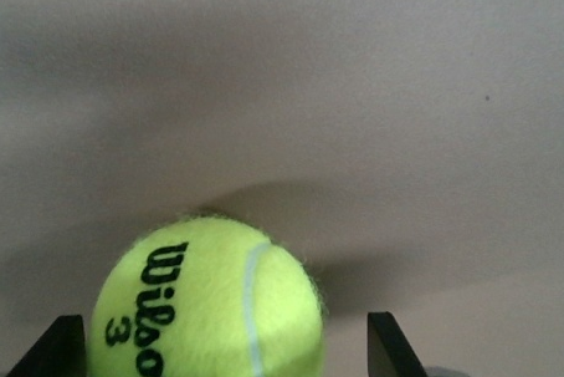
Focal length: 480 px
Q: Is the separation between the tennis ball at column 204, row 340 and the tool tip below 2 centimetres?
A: nope
